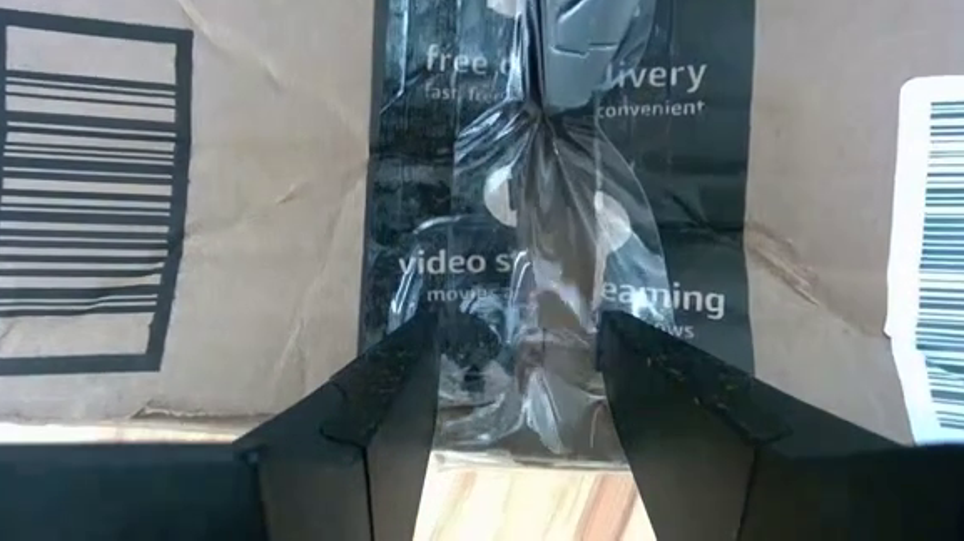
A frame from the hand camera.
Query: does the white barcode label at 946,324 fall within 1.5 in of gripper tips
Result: No.
